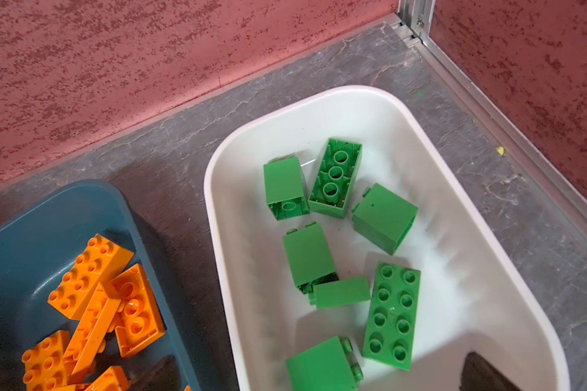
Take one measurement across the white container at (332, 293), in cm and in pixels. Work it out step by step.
Actual size ≈ 16.6 cm
Opposite edges: (226, 314), (508, 259)
Size in the image = √((508 - 226)² + (314 - 259)²) = 287 px
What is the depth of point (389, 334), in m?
0.196
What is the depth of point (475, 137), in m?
0.273
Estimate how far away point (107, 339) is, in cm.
24.3
